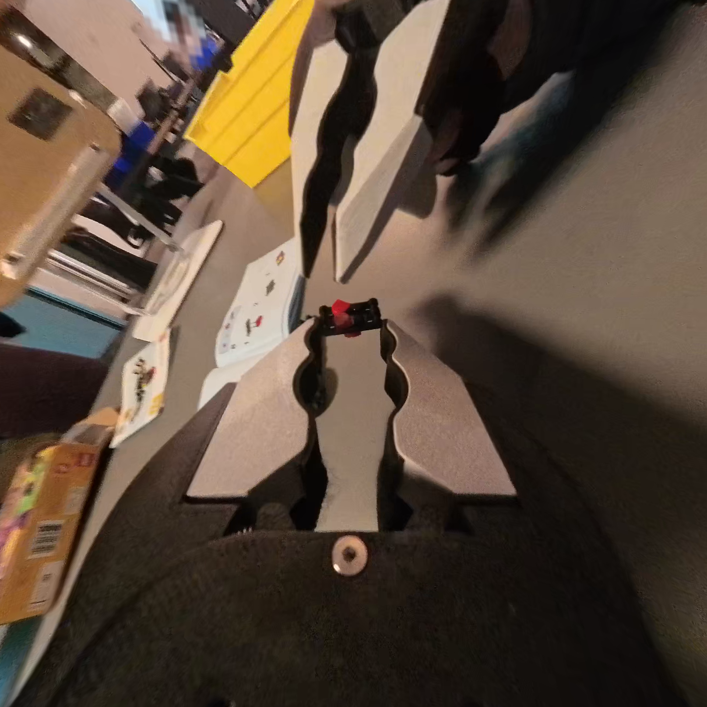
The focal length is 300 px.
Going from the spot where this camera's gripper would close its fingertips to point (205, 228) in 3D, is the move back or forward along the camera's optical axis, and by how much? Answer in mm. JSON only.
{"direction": "forward", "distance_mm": 380}

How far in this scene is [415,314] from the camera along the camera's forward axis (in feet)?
0.59

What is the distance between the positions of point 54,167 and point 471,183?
530mm

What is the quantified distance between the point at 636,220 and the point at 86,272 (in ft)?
16.35

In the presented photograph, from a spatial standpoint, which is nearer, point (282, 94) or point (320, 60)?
point (320, 60)

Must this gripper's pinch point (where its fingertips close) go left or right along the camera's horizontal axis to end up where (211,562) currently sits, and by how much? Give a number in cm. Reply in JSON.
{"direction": "left", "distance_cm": 2.4}

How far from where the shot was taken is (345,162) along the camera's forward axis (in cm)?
14.9

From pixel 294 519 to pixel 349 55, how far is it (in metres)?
0.23

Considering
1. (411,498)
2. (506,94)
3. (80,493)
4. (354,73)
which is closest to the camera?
(411,498)

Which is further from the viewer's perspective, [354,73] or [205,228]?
[205,228]

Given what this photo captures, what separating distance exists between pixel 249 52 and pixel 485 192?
0.52m

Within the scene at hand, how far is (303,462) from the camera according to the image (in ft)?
0.23

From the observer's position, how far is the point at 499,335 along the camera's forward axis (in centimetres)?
14.4

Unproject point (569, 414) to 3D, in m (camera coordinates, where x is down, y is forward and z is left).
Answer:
(0.024, 0.115, -0.084)

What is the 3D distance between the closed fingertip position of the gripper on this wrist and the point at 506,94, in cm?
15.6

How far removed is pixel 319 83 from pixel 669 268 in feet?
0.54

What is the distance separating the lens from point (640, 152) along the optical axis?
0.14 m

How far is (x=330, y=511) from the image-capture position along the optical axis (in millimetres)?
159

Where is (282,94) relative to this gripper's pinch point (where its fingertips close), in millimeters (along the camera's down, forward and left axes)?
(-297, 205, 85)

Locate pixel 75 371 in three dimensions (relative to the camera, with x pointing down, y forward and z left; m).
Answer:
(0.050, 0.809, 0.758)

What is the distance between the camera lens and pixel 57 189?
1.277 feet

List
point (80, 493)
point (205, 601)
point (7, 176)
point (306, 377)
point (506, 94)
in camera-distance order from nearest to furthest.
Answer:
point (205, 601) < point (306, 377) < point (506, 94) < point (80, 493) < point (7, 176)

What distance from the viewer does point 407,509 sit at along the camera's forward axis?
13.7 centimetres

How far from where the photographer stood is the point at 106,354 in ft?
12.21

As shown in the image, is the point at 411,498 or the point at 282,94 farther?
the point at 282,94

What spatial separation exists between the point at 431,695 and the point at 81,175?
586 millimetres

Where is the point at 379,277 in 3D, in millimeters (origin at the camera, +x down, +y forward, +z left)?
(-55, 212, -18)
